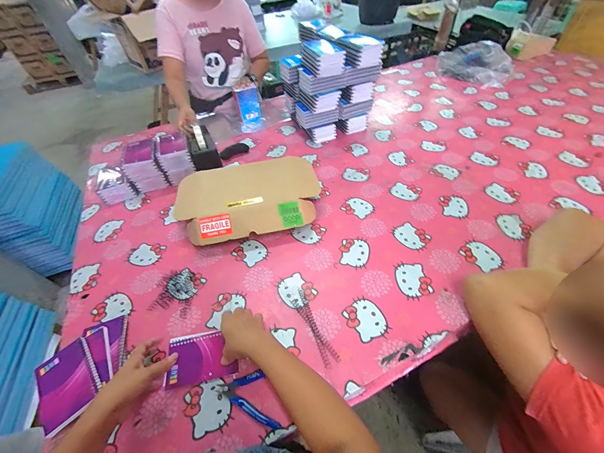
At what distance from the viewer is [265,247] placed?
64.5cm

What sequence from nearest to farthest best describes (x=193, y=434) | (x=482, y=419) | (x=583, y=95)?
(x=193, y=434), (x=482, y=419), (x=583, y=95)

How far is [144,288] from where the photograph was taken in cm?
59.0

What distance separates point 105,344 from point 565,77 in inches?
81.38

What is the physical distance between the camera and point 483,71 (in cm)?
118.2

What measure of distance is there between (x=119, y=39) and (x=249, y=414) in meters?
2.228

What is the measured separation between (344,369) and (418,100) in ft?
3.853

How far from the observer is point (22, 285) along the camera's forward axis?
140.3 centimetres

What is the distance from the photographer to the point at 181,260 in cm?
62.7

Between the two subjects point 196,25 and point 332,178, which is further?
point 196,25

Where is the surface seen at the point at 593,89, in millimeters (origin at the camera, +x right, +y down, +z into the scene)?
(1295, -606, 1127)

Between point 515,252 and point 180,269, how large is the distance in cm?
79.0

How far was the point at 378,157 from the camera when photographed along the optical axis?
2.843ft

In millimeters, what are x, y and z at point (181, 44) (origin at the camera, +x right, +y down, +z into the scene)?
(-483, -727, 1015)

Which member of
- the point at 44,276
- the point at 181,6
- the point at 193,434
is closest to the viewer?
the point at 193,434

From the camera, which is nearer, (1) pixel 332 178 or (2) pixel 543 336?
(2) pixel 543 336

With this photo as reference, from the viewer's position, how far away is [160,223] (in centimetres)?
73.2

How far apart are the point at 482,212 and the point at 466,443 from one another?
2.225ft

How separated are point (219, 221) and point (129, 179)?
38.0cm

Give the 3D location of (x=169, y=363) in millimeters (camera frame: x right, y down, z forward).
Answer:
(-219, 226, 418)

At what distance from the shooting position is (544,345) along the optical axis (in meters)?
0.406

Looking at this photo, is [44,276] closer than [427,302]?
No

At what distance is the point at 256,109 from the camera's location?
3.545 feet
